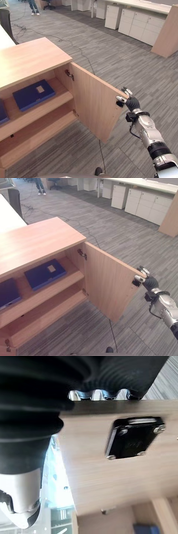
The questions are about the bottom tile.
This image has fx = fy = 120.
When the spot at [48, 374] and the spot at [24, 486] are compared by distance to the camera, the closer is the spot at [48, 374].
The estimated depth of the spot at [100, 404] from the camera is 3.6 inches.
Seen from the camera, the spot at [100, 455] lies at a depth of 4.7 inches.
The depth of the spot at [36, 463] is 3.1 inches.
The spot at [131, 403] sits 3.9 inches from the camera.
Measured from the camera, the spot at [127, 423] is 3.5 inches away.
